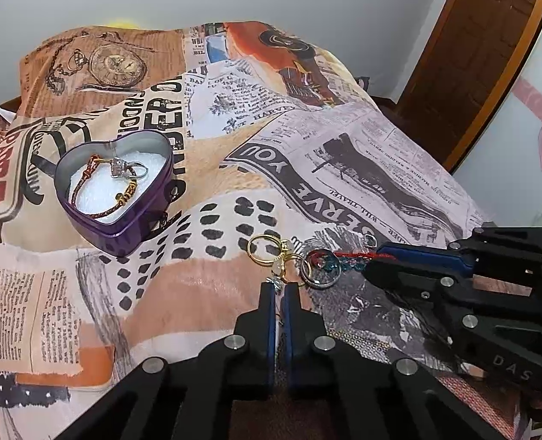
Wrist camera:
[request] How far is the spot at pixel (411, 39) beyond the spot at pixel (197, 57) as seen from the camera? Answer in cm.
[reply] approx. 94 cm
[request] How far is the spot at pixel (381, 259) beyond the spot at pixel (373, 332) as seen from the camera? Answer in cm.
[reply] approx. 2 cm
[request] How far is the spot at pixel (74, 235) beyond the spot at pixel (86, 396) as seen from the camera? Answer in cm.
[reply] approx. 7 cm
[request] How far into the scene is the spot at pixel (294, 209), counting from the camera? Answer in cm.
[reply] approx. 17 cm
